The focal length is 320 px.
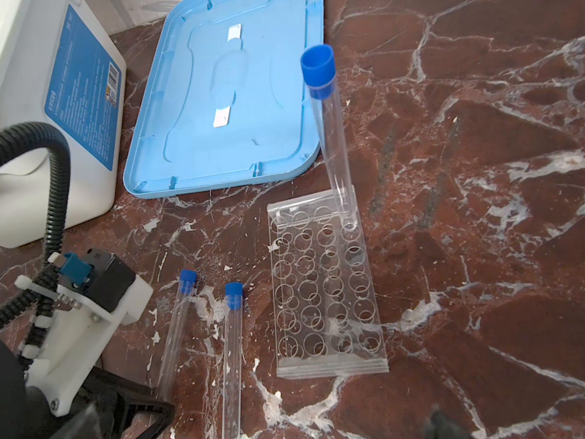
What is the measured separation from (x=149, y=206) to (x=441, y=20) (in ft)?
1.22

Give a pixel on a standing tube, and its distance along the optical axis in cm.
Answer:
(332,140), 19.5 cm

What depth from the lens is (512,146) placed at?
0.954 ft

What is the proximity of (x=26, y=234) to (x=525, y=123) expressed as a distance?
1.793 feet

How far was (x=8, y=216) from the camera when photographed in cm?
34.2

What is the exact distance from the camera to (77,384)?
0.575ft

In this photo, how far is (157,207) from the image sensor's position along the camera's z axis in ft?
1.22

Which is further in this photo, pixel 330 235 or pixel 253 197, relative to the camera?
pixel 253 197

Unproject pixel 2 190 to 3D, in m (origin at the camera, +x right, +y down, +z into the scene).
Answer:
(-0.298, -0.029, 0.303)

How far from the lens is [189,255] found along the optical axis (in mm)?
330

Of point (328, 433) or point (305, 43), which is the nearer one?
point (328, 433)

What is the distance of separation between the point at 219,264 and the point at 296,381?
4.98 inches

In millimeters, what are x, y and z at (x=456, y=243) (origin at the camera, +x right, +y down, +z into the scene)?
(125, 19, 268)

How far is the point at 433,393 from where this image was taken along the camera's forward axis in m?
0.23

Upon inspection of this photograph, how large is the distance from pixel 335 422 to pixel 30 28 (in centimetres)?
44.8

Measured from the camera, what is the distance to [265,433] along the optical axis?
24.0 centimetres

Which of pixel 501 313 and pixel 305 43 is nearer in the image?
pixel 501 313

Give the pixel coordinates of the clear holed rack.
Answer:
(327, 294)

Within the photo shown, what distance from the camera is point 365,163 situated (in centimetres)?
32.1
